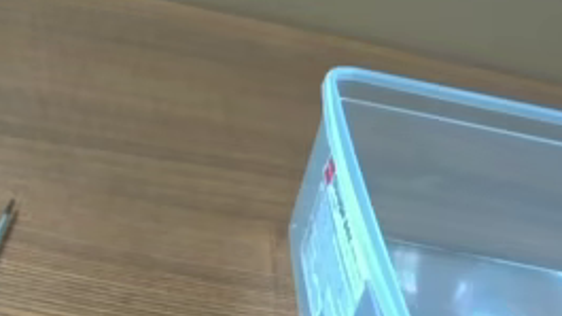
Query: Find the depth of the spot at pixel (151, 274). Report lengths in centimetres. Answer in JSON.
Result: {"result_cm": 33.4}
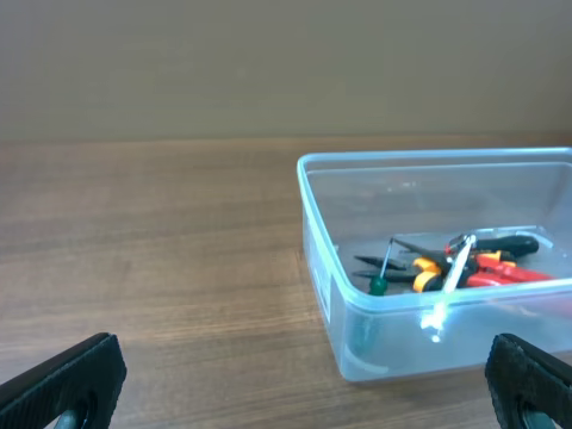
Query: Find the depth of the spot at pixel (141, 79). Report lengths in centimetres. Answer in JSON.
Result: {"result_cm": 55.3}
